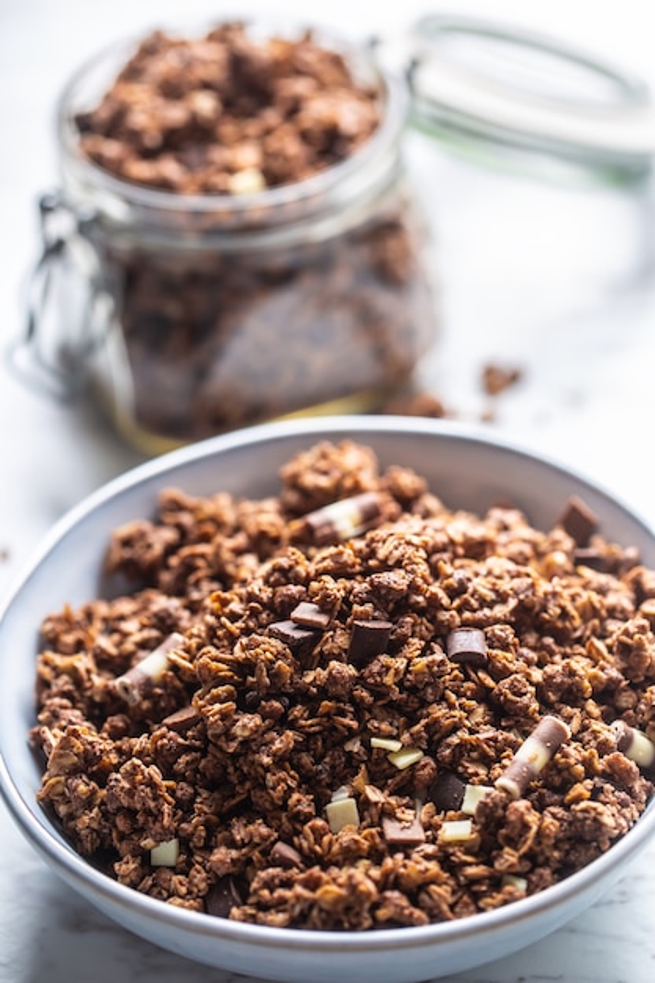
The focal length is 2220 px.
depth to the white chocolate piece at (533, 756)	50.0 centimetres
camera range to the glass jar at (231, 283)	62.0 centimetres
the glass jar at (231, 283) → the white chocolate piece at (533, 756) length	18.3 centimetres
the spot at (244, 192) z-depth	62.0 centimetres
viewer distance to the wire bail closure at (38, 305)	64.7 centimetres
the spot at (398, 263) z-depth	63.8 centimetres
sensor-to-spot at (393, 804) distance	50.0 centimetres
